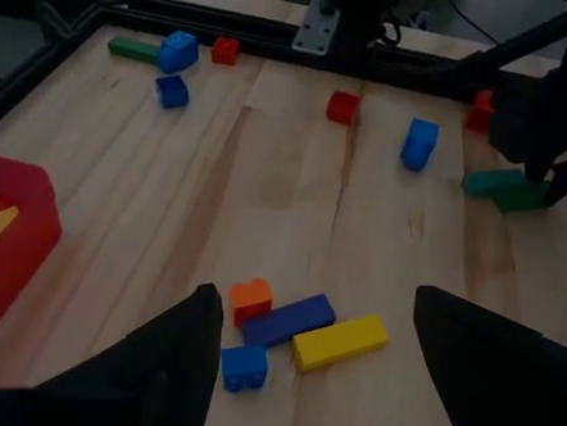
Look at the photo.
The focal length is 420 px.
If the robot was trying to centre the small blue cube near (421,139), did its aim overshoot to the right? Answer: no
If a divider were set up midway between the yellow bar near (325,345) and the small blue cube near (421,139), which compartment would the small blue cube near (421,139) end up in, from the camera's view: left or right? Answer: right
